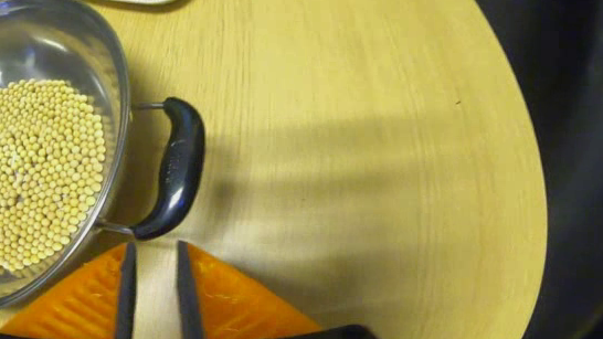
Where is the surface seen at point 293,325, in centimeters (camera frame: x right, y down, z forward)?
(0.2, 5.2, 9.7)

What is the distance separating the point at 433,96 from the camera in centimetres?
25.2

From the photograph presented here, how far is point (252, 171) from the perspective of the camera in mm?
225

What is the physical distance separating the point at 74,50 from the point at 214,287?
8.79 inches

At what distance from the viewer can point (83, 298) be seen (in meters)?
0.089

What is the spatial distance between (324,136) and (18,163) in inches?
8.89

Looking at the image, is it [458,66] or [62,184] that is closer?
[62,184]

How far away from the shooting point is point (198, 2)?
28.1cm

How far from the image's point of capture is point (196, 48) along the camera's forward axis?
0.261 m

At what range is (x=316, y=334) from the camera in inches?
3.31

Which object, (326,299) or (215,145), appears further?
(215,145)

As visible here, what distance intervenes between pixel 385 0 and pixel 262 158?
0.661 feet

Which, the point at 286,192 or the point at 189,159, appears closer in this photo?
the point at 189,159

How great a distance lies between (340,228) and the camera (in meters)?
0.216

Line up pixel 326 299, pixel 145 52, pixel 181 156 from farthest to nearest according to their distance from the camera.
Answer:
pixel 145 52 > pixel 326 299 > pixel 181 156

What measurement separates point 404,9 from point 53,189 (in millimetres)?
333

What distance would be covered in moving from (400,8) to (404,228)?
0.683 feet

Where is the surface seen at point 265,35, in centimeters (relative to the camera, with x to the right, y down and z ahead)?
(-2.4, -12.0, 26.7)

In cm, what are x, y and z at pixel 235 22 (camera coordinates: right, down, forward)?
(-4.9, -13.9, 27.2)

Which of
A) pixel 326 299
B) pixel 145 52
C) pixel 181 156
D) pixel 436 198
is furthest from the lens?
pixel 145 52

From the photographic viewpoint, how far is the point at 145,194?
214 millimetres

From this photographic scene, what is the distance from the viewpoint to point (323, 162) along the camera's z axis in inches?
9.07

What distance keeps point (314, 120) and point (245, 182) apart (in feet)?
0.217
